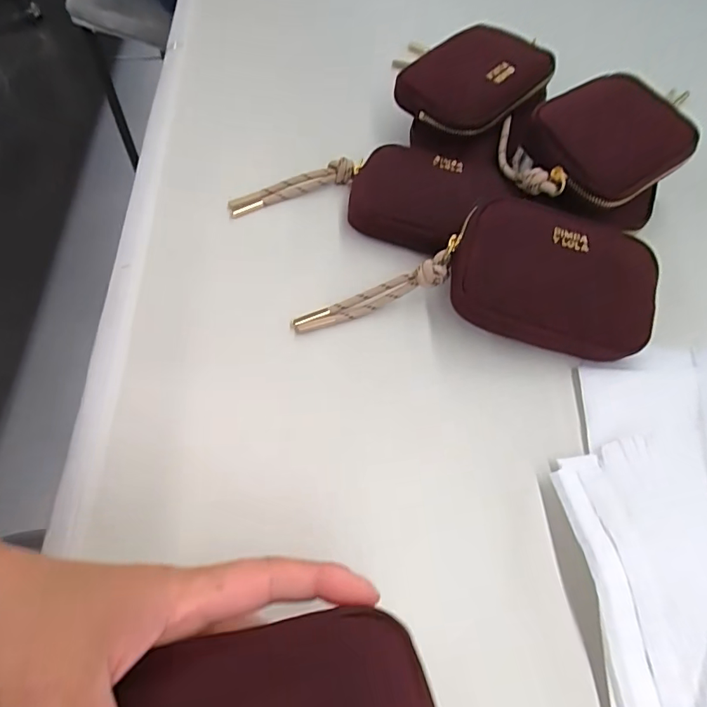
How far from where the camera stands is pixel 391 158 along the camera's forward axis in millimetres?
356

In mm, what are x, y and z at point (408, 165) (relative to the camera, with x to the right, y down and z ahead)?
(39, -134, 348)

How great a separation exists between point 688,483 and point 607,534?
0.165 feet

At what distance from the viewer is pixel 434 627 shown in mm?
273

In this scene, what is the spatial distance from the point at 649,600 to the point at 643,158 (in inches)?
10.30

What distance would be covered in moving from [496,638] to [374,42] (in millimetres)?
836

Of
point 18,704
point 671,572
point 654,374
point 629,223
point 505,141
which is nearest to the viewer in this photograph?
point 18,704

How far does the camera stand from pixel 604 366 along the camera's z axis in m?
0.283

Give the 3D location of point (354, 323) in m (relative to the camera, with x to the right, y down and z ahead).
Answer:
(0.001, -0.019, 0.311)

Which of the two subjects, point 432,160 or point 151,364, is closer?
point 151,364

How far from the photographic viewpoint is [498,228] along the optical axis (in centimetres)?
29.0

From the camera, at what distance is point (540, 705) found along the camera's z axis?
0.787ft

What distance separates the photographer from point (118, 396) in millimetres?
289

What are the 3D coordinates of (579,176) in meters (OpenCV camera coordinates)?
(0.143, -0.112, 0.308)

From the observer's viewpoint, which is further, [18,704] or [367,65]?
[367,65]

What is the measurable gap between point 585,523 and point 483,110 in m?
0.278

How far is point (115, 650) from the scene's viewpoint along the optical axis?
0.161 meters

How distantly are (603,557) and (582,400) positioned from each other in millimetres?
85

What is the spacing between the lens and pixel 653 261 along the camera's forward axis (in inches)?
11.38

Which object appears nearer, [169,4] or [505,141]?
[505,141]

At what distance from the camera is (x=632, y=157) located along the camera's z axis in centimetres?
31.6

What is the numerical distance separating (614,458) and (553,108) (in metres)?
0.226

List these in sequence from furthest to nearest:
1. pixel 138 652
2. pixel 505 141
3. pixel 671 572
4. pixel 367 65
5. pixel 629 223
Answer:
pixel 367 65, pixel 505 141, pixel 629 223, pixel 671 572, pixel 138 652
